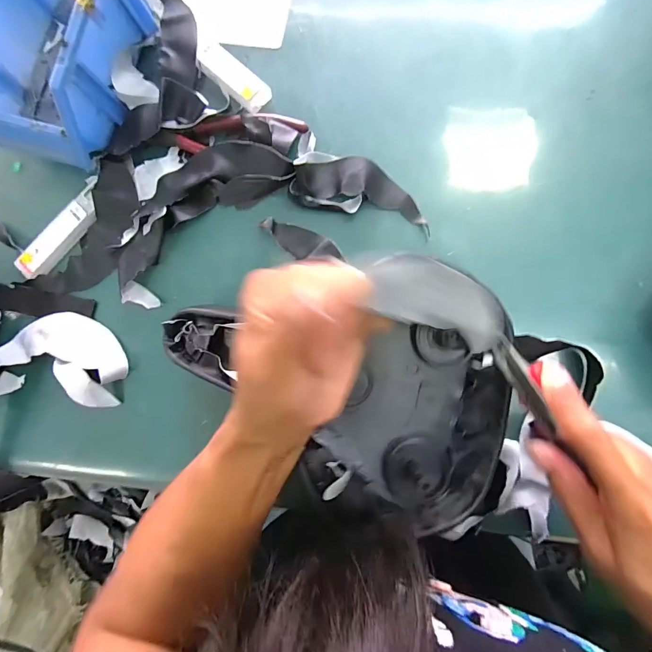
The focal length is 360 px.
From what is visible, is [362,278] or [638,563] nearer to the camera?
[362,278]

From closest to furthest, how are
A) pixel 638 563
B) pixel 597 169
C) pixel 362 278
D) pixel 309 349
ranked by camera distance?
pixel 362 278
pixel 309 349
pixel 638 563
pixel 597 169

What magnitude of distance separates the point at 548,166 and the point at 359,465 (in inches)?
11.20

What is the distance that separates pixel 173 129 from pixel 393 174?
19.7 centimetres

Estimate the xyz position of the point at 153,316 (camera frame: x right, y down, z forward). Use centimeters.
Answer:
(-15.3, -1.0, 31.5)

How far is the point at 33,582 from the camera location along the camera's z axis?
0.672m

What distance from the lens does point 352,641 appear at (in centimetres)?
15.3

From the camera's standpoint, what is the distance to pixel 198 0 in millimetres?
320

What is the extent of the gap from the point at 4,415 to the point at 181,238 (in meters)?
0.225

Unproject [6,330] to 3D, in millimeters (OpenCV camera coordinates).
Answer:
(-298, 2, 329)

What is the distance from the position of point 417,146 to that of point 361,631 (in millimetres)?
329

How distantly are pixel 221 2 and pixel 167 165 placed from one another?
168mm

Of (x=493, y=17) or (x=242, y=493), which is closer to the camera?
(x=242, y=493)

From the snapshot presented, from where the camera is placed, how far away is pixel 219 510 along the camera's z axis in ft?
0.676

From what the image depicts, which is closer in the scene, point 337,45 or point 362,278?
point 362,278

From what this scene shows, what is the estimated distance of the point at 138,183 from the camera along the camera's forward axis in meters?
0.318

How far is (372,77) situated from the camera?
1.039 ft

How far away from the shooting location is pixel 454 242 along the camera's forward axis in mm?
305

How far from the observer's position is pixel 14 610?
2.119 feet

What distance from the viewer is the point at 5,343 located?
0.324 meters

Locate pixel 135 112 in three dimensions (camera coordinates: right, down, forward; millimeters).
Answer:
(-174, -195, 310)

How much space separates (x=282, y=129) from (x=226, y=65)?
0.090 meters

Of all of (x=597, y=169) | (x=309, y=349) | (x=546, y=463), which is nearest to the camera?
(x=309, y=349)
